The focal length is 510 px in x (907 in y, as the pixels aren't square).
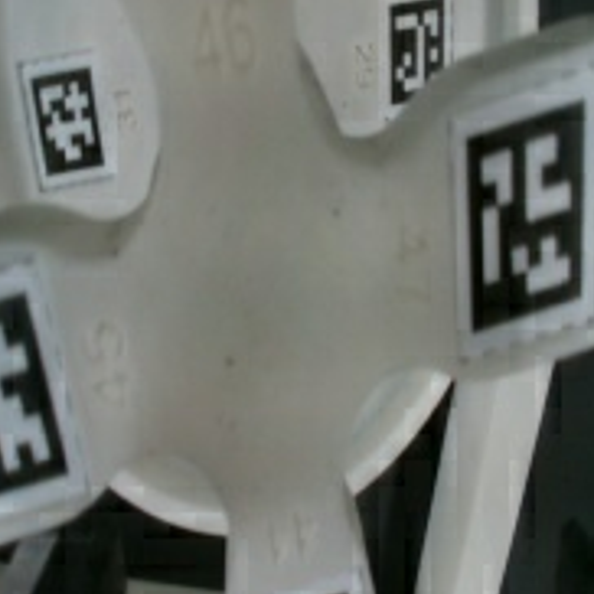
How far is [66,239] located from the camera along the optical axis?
0.08 meters

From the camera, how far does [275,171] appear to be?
0.263 ft

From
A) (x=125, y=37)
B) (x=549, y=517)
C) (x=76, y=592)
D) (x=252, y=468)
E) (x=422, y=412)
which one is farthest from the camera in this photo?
(x=549, y=517)

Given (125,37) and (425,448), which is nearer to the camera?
(125,37)

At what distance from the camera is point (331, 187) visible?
0.08 metres

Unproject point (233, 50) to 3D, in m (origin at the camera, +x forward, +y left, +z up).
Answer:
(0.076, 0.009, 0.020)

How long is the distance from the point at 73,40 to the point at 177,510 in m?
0.10

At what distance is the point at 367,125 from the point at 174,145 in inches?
4.86

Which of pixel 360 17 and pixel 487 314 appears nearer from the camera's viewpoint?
pixel 487 314

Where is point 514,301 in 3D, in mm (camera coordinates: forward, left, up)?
(89, -37, 0)

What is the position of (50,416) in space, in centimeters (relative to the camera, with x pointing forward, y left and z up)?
(8.5, 4.0, -1.1)

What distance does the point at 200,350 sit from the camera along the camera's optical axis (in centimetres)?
8.6

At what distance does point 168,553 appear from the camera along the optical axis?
9.07 inches

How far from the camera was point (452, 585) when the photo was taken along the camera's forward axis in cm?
21.9

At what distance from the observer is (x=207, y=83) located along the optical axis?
0.251 feet

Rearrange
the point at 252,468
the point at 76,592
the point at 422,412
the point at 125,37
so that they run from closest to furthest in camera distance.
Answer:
the point at 76,592 → the point at 252,468 → the point at 125,37 → the point at 422,412

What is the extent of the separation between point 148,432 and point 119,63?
0.11 m

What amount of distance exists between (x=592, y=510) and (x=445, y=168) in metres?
0.22

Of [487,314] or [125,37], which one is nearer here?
[487,314]

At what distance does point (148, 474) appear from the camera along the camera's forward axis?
0.20 m

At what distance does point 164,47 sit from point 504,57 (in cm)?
5.4

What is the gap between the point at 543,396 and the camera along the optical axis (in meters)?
0.20
